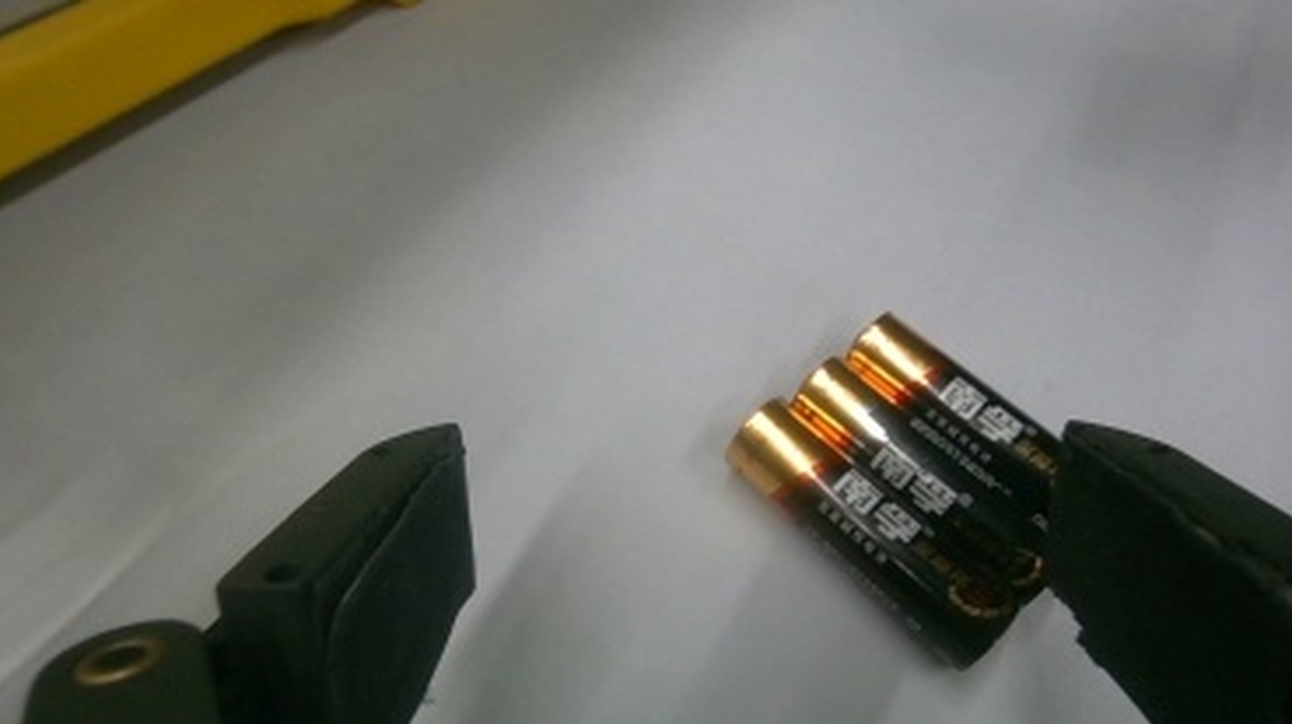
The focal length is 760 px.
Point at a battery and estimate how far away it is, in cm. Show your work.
Location: (947, 603)
Edge pixels: (742, 426), (992, 640)
Span in the image = √((992 - 742)² + (640 - 426)²) = 329 px
Actual span ≈ 5.0 cm
Distance = focal length · actual span / span in the image = 760 · 5.0 / 329 = 11.6 cm
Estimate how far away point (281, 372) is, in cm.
13.6
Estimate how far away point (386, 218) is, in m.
0.156
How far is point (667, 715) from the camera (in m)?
0.112
